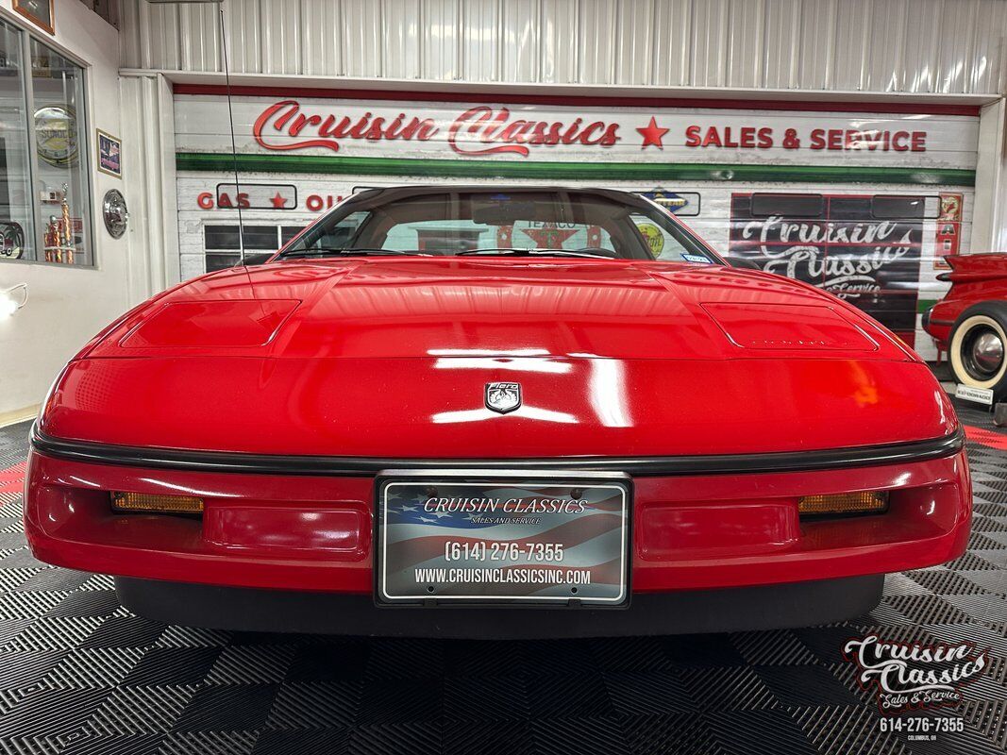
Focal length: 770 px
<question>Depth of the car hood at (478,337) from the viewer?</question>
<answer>Approx. 1.34 m</answer>
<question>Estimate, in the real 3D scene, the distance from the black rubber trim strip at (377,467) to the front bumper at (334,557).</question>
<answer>Approx. 0.16 m</answer>
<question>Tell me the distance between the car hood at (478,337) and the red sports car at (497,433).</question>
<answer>Approx. 0.21 m</answer>
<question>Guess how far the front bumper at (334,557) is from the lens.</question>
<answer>Approx. 1.20 m</answer>
